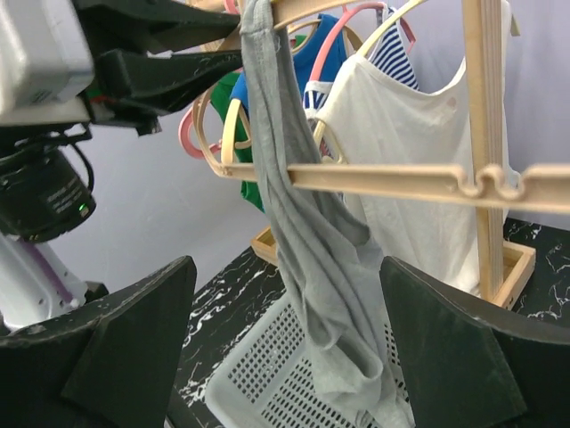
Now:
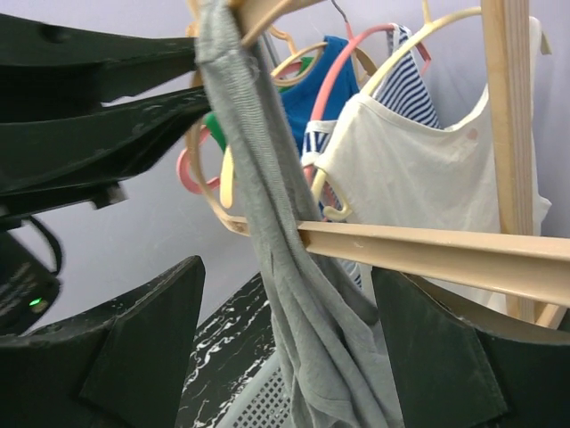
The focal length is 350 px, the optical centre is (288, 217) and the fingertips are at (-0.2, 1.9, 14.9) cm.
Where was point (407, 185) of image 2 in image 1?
[395, 143]
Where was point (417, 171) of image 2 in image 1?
[403, 131]
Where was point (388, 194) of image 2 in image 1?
[379, 150]
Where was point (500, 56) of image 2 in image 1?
[476, 24]
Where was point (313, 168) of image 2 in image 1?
[313, 121]
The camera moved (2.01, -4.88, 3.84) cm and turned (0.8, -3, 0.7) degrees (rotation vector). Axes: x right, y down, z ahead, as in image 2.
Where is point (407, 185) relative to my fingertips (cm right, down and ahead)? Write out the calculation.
In image 1: (395, 143)
Lens distortion: small
With the camera's turn undone = (395, 143) rotated by (-0.8, 3, -0.7) degrees = (414, 145)
Shift in y = 145 - 185 = -40 px
Pixels from centre = 145 - 217 = -72 px
Depth = (focal length · move down - pixels from centre · move ahead) / shift = (350 · (-4.88) - (-72) · 3.84) / (-40) = (-1708 - (-276.48)) / (-40) = -1431.52 / (-40) = 35.8 cm
Right of the camera = (x - centre x) · depth / focal length = (407 - 288) · 35.8 / 350 = 12.2 cm
Down from the camera = (y - centre y) · depth / focal length = (185 - 217) · 35.8 / 350 = -3.3 cm
From the fingertips = (right, down, depth) - fingertips = (12.2, -3.3, 35.8) - (-0.2, 1.9, 14.9) = (12.4, -5.2, 20.9) cm
Would closing now pinch that exact spot? no
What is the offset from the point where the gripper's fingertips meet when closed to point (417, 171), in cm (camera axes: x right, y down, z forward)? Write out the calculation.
In image 1: (403, 131)
Lens distortion: small
With the camera's turn undone = (403, 131) rotated by (-0.8, 3, -0.7) degrees = (422, 133)
Shift in y = 133 - 171 = -38 px
Pixels from centre = 133 - 217 = -84 px
Depth = (focal length · move down - pixels from centre · move ahead) / shift = (350 · (-4.88) - (-84) · 3.84) / (-38) = (-1708 - (-322.56)) / (-38) = -1385.44 / (-38) = 36.5 cm
Right of the camera = (x - centre x) · depth / focal length = (417 - 288) · 36.5 / 350 = 13.5 cm
Down from the camera = (y - centre y) · depth / focal length = (171 - 217) · 36.5 / 350 = -4.8 cm
From the fingertips = (right, down, depth) - fingertips = (13.5, -4.8, 36.5) - (-0.2, 1.9, 14.9) = (13.7, -6.7, 21.6) cm
Would closing now pinch that exact spot? no
